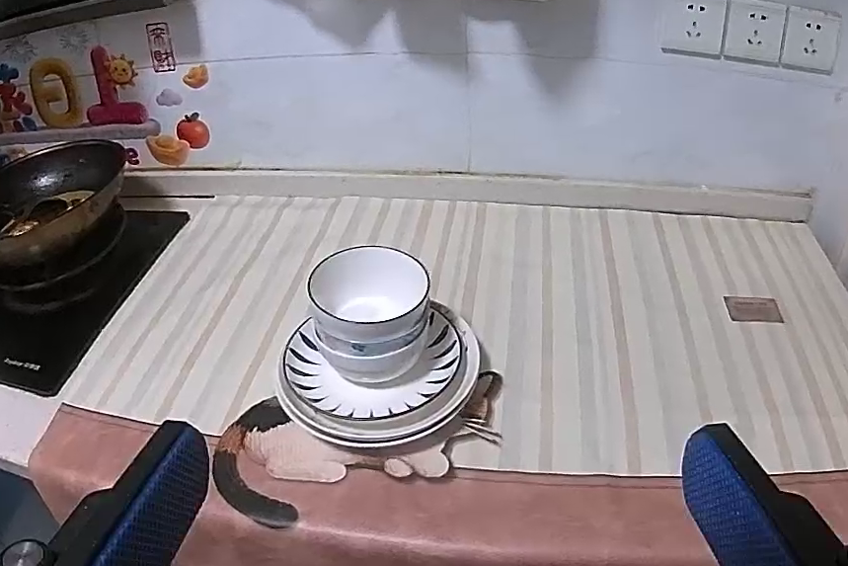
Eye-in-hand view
| the wider pale bowl at pixel [367, 292] width (centimeters) | 11.5 |
| the wider pale bowl at pixel [367, 292] or the wok at pixel [16, 216] nearer camera | wider pale bowl |
| camera range to the brown label at pixel [740, 305] (centimeters) | 73.5 |
